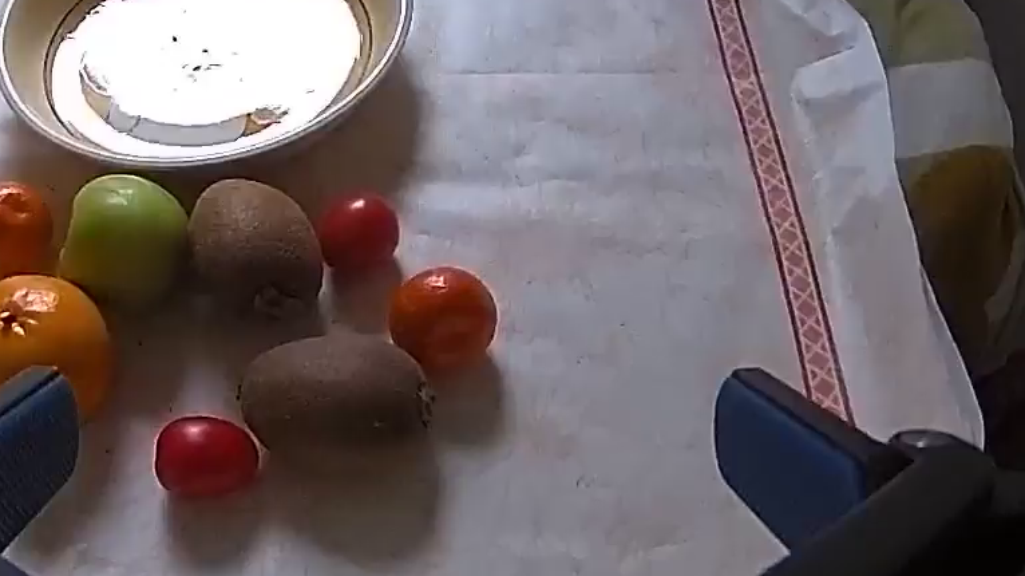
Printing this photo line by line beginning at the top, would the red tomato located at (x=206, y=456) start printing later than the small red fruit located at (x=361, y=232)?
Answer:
yes
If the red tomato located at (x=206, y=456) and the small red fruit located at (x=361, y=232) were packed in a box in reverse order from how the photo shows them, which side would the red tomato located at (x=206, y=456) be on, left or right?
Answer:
right
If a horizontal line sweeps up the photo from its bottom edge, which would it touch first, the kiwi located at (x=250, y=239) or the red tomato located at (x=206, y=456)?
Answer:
the red tomato
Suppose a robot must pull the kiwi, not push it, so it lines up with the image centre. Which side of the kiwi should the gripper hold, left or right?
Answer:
right
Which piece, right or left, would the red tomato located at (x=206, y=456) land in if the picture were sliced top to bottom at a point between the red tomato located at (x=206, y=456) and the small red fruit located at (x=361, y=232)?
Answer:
left
